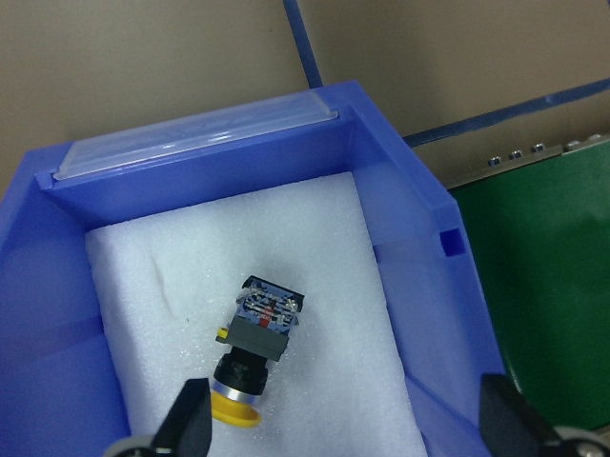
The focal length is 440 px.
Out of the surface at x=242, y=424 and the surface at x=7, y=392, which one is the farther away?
The surface at x=242, y=424.
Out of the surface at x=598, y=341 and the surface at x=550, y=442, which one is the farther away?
The surface at x=598, y=341.
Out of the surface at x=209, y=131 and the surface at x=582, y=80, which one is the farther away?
The surface at x=582, y=80.
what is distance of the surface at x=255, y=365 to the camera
Roughly 24.3 centimeters from the viewpoint.
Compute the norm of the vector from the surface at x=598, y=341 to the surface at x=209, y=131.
They're about 24.6 centimeters apart.
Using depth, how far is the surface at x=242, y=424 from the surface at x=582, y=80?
Just about 34.3 centimeters.
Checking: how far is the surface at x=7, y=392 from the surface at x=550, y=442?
Approximately 19.3 centimeters.
